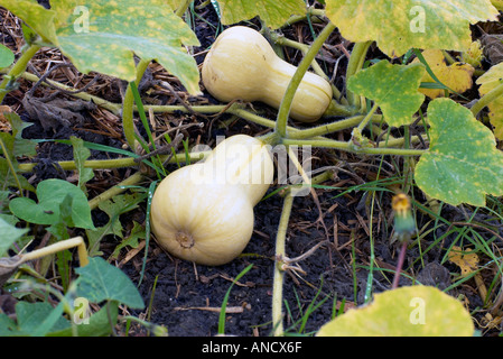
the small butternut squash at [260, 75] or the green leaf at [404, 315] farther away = the small butternut squash
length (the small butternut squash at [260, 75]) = 21.1 centimeters
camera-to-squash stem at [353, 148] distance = 117.4 centimeters
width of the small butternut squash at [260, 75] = 9.2 centimeters
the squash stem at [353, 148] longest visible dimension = 20.5 centimeters
